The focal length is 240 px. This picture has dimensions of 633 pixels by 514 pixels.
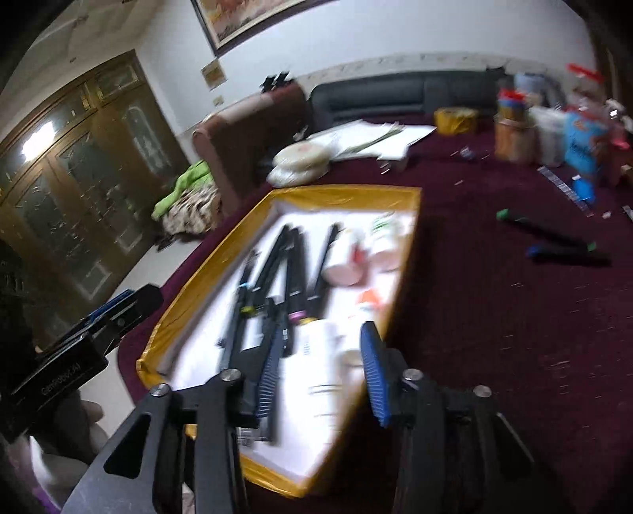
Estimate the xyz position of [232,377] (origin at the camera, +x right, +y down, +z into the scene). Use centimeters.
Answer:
(-3.0, 3.8, 7.5)

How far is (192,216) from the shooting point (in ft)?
5.576

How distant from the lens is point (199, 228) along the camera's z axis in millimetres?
1748

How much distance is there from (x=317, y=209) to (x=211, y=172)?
1.233m

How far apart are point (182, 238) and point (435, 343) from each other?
2.608m

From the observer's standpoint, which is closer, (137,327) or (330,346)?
(330,346)

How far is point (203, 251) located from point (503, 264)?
42.9 cm

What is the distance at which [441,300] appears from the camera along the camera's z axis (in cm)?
19.8

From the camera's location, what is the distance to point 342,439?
12.2 cm

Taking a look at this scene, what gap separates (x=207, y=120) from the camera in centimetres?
108.8

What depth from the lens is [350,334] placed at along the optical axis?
18.1 centimetres

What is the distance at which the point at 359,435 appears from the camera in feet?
0.466

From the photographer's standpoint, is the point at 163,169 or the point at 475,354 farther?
the point at 163,169

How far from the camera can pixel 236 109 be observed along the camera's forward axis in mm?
1178

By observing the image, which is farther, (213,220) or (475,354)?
(213,220)

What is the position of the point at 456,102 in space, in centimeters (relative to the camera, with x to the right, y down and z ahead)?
(78.2, -93.6, 96.9)

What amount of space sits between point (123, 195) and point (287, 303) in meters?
3.054

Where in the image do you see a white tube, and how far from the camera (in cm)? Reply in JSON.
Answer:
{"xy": [323, 356], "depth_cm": 16.7}
